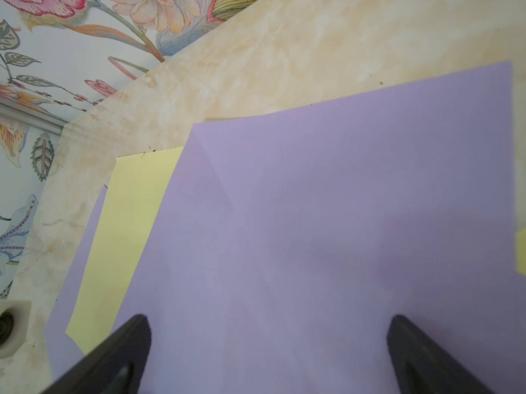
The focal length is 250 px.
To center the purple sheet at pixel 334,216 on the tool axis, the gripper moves 3.0 cm to the right and 2.5 cm up.
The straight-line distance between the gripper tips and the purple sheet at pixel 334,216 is 5.6 cm.
